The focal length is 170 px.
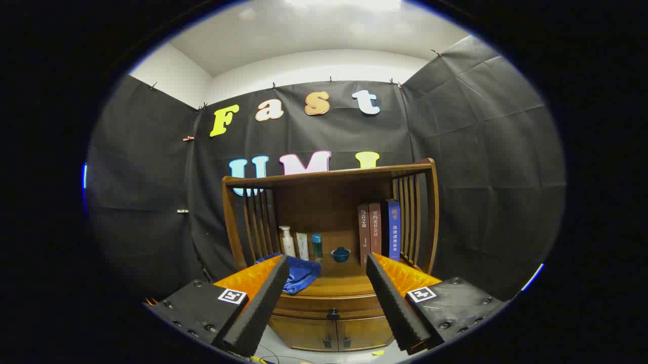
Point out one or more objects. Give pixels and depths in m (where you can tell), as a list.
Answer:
- slatted wooden hutch [329, 174]: 0.419 m
- small blue lidded bowl [340, 254]: 0.638 m
- small dark knob [332, 314]
- countertop [338, 283]: 0.476 m
- folded blue cloth [298, 273]: 0.470 m

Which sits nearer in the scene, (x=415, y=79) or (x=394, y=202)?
(x=394, y=202)

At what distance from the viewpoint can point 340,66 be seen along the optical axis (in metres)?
1.300

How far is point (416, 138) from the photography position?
116.3cm

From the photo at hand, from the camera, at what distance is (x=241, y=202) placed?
3.467ft

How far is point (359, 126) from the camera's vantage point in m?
1.211

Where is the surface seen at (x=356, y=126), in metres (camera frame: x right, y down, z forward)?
(0.234, -0.565, 1.209)

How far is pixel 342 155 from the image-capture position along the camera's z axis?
1178 millimetres

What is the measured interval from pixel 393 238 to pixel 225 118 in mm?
1638

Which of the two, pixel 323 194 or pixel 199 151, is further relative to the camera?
pixel 199 151

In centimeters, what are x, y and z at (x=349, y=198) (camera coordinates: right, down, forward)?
(10.0, 5.2, 74.7)

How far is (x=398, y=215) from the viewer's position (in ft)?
1.757

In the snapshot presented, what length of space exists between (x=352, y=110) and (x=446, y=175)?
935 mm

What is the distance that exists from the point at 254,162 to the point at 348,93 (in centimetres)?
105.2

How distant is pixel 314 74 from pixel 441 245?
80.22 inches

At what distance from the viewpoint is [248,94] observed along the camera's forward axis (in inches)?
47.55

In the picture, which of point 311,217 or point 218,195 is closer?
point 311,217

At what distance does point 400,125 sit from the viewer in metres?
1.217
